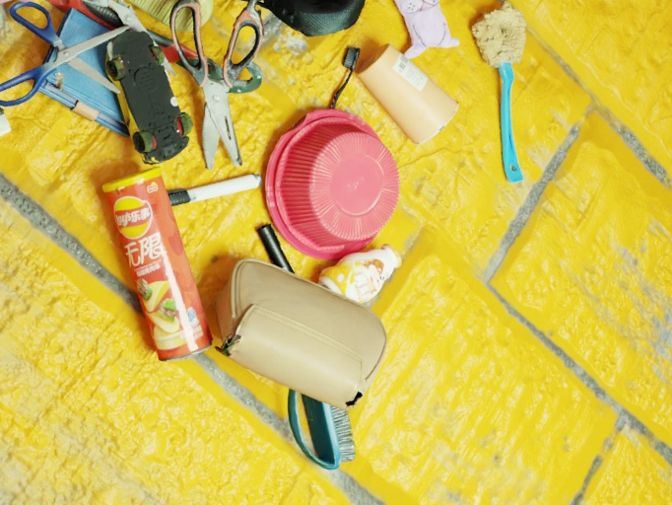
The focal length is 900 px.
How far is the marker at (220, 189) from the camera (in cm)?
109.9
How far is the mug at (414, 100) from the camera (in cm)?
117.9
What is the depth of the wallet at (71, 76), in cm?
104.1
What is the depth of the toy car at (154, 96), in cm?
102.7
